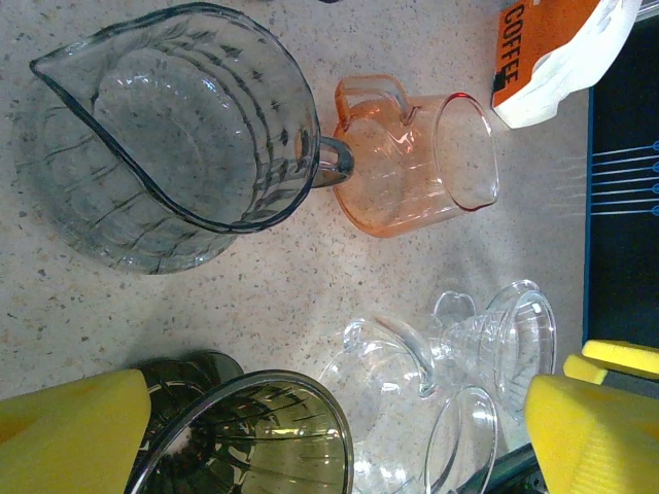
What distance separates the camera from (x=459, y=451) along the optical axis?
1.326 feet

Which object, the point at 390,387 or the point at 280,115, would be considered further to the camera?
the point at 390,387

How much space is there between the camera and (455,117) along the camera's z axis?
24.8 centimetres

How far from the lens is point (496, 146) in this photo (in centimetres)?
46.4

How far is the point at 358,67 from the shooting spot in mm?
312

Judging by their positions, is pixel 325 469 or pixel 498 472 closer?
pixel 325 469

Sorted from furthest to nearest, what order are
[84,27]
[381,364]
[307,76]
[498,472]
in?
[498,472], [381,364], [307,76], [84,27]

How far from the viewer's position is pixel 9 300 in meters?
0.17

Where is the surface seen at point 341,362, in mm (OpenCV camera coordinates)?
(9, 86, 297)

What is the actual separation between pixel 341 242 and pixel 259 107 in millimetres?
133

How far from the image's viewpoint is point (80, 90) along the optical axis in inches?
4.62

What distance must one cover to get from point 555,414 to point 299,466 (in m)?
0.15

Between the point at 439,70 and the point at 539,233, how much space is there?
285mm

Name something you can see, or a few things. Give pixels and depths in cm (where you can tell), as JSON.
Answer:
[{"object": "orange pitcher", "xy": [417, 166], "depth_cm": 24.3}, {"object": "clear dripper", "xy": [510, 341]}, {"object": "clear server", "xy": [402, 402]}, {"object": "grey glass pitcher", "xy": [176, 135]}, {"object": "olive dripper", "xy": [248, 437], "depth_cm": 20.7}]

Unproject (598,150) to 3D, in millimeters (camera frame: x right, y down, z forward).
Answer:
(494, -176, 728)

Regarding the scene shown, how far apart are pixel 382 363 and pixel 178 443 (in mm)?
168

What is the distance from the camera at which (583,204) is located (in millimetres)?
675

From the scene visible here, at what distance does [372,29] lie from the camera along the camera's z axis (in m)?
0.32
